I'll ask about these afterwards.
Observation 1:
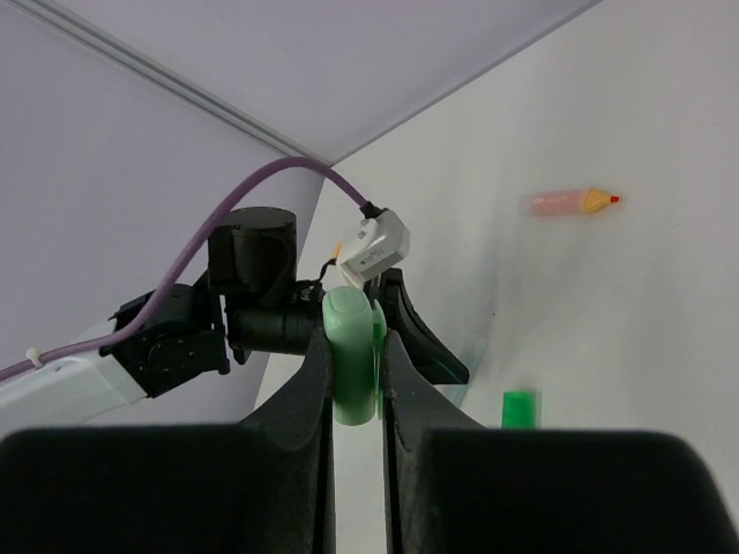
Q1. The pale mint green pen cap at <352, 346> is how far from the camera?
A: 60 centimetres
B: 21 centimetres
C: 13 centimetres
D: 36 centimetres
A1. C

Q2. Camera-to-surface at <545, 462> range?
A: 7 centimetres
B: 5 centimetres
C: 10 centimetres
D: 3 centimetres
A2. D

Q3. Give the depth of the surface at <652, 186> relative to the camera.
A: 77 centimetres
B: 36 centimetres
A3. B

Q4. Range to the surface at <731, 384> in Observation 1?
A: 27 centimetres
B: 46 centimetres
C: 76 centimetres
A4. A

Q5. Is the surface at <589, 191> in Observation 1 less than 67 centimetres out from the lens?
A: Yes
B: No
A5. A

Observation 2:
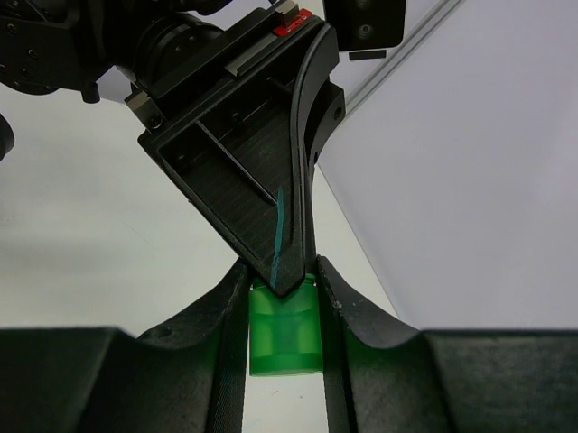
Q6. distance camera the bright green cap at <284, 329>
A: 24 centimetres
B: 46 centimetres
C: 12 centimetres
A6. C

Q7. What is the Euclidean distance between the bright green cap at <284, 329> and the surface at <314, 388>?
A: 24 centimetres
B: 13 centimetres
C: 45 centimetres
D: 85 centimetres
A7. C

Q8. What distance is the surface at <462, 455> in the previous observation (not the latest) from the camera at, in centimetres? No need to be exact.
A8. 4 centimetres

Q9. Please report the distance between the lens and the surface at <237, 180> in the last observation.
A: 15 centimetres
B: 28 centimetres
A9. A

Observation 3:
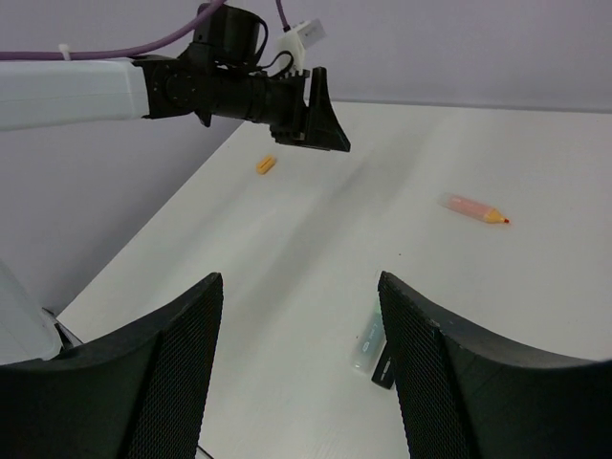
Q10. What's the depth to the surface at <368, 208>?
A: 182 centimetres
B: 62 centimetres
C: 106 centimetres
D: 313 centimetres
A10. B

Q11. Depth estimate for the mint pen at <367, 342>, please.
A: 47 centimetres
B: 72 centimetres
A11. A

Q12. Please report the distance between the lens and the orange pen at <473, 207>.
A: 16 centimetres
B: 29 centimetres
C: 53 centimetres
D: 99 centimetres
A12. C

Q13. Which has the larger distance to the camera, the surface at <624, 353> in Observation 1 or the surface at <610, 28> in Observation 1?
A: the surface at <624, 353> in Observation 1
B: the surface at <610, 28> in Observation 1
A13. B

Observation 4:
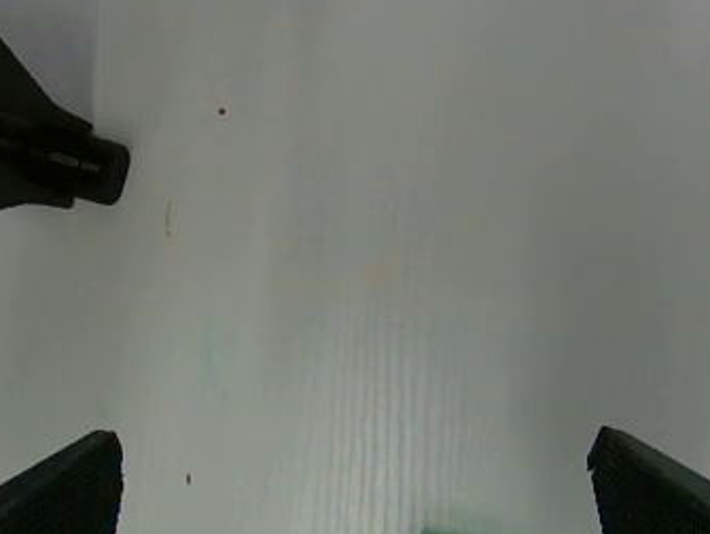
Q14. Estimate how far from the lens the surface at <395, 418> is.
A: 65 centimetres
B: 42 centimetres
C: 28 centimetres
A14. C

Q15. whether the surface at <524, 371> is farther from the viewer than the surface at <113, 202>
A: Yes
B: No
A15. B

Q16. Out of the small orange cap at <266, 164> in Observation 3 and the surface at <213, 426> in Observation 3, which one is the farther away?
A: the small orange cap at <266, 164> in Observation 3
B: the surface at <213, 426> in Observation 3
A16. A

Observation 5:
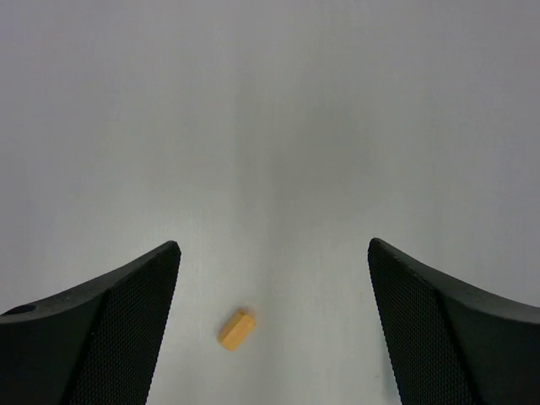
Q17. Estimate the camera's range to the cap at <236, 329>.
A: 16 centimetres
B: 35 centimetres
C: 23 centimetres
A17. B

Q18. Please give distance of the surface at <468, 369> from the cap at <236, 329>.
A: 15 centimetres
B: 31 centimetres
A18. B

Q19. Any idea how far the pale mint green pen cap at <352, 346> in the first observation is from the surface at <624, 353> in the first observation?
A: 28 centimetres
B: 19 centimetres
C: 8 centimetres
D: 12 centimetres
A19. A

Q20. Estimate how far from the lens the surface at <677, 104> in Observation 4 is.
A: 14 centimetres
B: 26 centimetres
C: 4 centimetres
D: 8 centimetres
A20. B

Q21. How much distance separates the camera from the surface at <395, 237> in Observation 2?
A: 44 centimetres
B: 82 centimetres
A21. B

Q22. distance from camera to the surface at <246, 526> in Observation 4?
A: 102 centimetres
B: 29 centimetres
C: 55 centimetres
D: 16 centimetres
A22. B

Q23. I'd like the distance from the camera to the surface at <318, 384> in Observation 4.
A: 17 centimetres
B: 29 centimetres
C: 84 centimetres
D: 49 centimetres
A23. B

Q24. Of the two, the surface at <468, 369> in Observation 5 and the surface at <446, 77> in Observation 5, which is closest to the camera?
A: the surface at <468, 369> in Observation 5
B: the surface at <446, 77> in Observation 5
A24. A

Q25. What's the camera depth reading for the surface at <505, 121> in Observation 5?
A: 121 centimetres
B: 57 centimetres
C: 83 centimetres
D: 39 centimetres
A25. D

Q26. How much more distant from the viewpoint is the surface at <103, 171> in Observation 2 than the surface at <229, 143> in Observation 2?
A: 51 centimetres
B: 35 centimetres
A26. B

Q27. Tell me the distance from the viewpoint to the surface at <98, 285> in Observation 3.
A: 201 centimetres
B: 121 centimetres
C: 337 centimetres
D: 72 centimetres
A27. D

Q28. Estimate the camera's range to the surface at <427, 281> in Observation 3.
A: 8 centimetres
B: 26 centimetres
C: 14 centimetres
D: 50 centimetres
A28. D

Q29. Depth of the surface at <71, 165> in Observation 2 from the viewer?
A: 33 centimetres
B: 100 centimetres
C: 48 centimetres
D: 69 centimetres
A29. C

